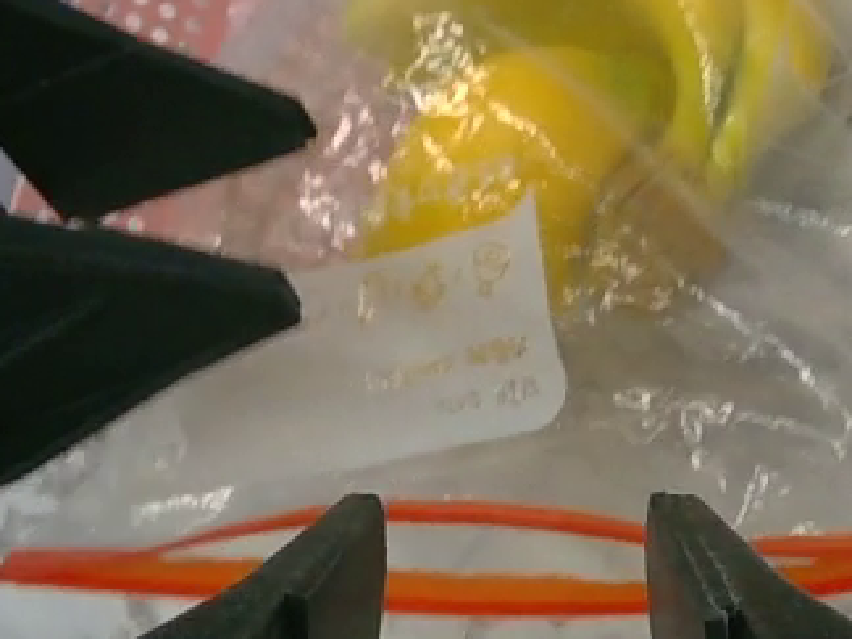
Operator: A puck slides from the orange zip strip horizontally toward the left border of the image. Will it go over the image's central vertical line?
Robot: yes
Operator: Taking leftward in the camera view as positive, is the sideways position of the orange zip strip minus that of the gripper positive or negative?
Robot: negative
